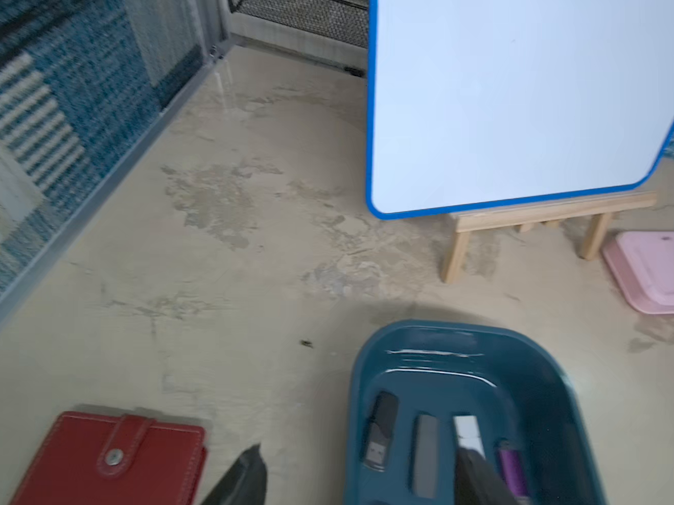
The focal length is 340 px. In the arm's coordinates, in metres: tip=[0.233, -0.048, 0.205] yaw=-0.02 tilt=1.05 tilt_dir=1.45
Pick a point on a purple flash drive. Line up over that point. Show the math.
Purple flash drive: at (513, 466)
Going straight down, the gripper lands at: (319, 493)
Error right in the picture ≈ 0.152 m
Error up in the picture ≈ 0.017 m
Picture right, in the arm's axes = (cos(yaw), sin(yaw)) = (cos(-0.02), sin(-0.02)) = (1.000, -0.020)
Picture up, in the arm's axes = (-sin(yaw), cos(yaw)) = (0.020, 1.000)
Move = error right × picture right + error up × picture up = 0.152 × (1.000, -0.020) + 0.017 × (0.020, 1.000) = (0.152, 0.014) m
New position = tip + move = (0.233, -0.048) + (0.152, 0.014) = (0.385, -0.034) m
Distance to move = √(0.152² + 0.014²) = 0.153 m
Lined up before moving (within 0.02 m)? 0.153 ≥ 0.02, so no
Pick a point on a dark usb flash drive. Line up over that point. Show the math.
Dark usb flash drive: at (387, 402)
Going straight down, the gripper lands at: (319, 493)
Error right in the picture ≈ 0.051 m
Error up in the picture ≈ 0.061 m
Picture right, in the arm's axes = (cos(yaw), sin(yaw)) = (cos(-0.02), sin(-0.02)) = (1.000, -0.020)
Picture up, in the arm's axes = (-sin(yaw), cos(yaw)) = (0.020, 1.000)
Move = error right × picture right + error up × picture up = 0.051 × (1.000, -0.020) + 0.061 × (0.020, 1.000) = (0.052, 0.060) m
New position = tip + move = (0.233, -0.048) + (0.052, 0.060) = (0.285, 0.012) m
Distance to move = √(0.052² + 0.060²) = 0.079 m
Lined up before moving (within 0.02 m)? 0.079 ≥ 0.02, so no
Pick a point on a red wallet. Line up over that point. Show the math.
Red wallet: at (100, 504)
Going straight down, the gripper lands at: (319, 493)
Error right in the picture ≈ -0.139 m
Error up in the picture ≈ -0.007 m
Picture right, in the arm's axes = (cos(yaw), sin(yaw)) = (cos(-0.02), sin(-0.02)) = (1.000, -0.020)
Picture up, in the arm's axes = (-sin(yaw), cos(yaw)) = (0.020, 1.000)
Move = error right × picture right + error up × picture up = -0.139 × (1.000, -0.020) + (-0.007) × (0.020, 1.000) = (-0.139, -0.004) m
New position = tip + move = (0.233, -0.048) + (-0.139, -0.004) = (0.094, -0.052) m
Distance to move = √((-0.139)² + (-0.004)²) = 0.139 m
Lined up before moving (within 0.02 m)? 0.139 ≥ 0.02, so no
